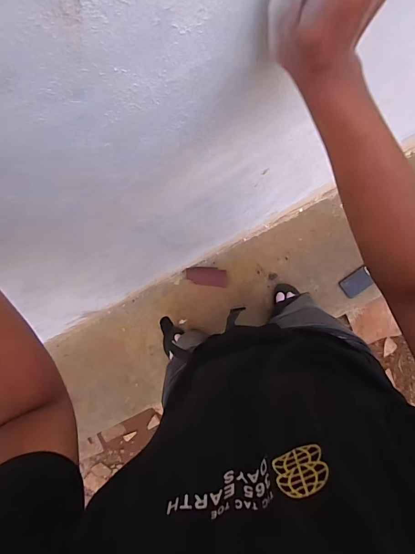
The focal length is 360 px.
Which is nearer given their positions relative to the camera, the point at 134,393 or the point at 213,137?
the point at 213,137

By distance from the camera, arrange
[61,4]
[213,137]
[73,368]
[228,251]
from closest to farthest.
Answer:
[61,4]
[213,137]
[228,251]
[73,368]

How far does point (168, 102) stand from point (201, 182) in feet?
0.923

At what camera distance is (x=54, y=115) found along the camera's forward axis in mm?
285

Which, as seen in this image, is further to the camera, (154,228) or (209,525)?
(209,525)

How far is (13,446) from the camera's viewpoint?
1.265 feet

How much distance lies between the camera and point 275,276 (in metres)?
1.537

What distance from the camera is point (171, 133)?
0.403m

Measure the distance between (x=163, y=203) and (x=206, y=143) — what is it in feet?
0.568

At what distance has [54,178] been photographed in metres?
0.365

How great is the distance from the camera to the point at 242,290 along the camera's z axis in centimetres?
154.0

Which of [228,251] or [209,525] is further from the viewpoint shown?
[228,251]

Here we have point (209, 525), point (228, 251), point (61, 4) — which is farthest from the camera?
point (228, 251)

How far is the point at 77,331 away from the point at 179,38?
1561 millimetres

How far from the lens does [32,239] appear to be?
488 mm

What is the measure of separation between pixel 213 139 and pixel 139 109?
0.157 metres

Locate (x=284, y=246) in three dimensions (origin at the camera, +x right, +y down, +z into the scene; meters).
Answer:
(0.319, -0.126, 1.515)

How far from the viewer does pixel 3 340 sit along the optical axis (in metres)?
0.370

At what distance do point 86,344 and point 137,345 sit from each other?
0.251m

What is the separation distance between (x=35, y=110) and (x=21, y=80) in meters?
0.033

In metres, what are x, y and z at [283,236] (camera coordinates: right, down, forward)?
(0.315, -0.166, 1.504)

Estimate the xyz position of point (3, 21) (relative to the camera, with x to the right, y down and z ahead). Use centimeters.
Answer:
(-10.9, -13.7, 19.6)

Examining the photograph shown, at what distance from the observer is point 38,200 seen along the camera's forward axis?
1.287ft
